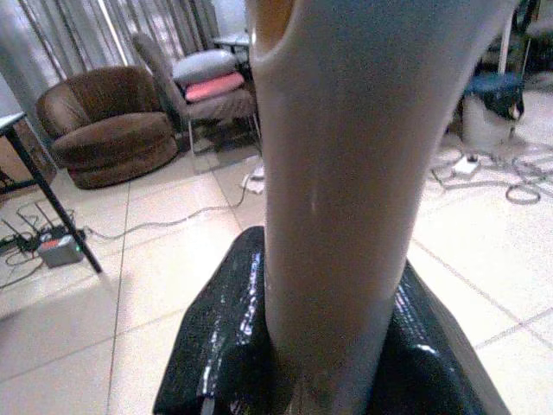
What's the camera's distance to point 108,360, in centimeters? Maybe 103.0 cm.
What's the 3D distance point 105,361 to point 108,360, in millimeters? About 7 mm apart.
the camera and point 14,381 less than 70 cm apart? No.
